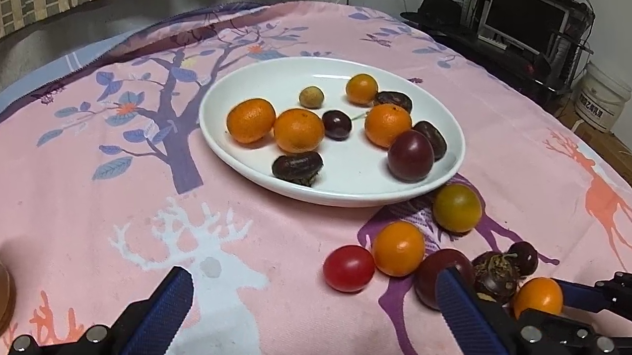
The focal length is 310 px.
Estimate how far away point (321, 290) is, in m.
0.18
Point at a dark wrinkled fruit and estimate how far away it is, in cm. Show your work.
Pixel: (423, 127)
Edges: (419, 121), (444, 155)
Size in the image = √((444 − 419)² + (155 − 121)²) = 42 px
True size ≈ 3.8 cm
Depth = focal length × true size ÷ size in the image = 310 × 3.8 ÷ 42 = 28.0 cm
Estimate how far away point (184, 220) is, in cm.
20.9
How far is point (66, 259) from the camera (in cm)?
16.5
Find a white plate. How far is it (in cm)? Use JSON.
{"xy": [355, 176], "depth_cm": 25.2}
